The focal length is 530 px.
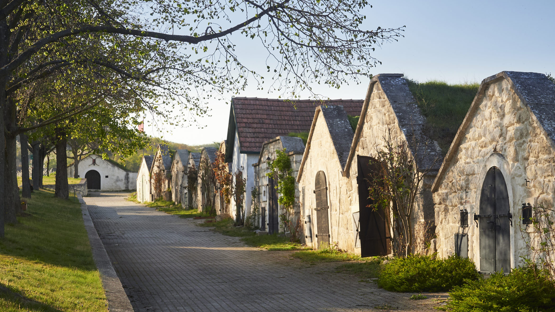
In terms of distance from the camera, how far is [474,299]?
6.81 meters

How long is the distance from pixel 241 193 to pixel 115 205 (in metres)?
19.0

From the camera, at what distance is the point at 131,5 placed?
11.4 m

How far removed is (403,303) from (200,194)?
78.3 ft

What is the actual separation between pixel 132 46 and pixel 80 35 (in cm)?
161

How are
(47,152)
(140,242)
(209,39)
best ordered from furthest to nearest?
(47,152), (140,242), (209,39)

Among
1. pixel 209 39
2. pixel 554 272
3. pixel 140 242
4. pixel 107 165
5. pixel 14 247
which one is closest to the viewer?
pixel 554 272

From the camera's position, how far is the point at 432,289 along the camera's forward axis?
29.0 feet

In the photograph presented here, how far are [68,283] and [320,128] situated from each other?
28.2ft

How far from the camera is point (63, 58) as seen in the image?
421 inches

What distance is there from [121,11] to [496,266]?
30.1ft

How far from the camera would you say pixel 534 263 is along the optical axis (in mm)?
7233

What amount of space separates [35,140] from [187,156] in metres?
14.0

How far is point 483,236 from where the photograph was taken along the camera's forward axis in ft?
28.7

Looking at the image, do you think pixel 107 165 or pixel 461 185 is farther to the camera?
pixel 107 165

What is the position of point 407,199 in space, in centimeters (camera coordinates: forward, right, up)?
(1101, 272, -91)

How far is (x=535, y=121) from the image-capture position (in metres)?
7.51

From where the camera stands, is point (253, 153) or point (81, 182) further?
point (81, 182)

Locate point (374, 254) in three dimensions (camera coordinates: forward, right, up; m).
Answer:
(11.91, 2.18, -2.21)

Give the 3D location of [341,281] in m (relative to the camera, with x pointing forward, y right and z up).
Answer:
(10.26, 1.24, -2.43)

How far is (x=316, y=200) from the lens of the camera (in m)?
15.7

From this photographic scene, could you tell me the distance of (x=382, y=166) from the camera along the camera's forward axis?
1144cm
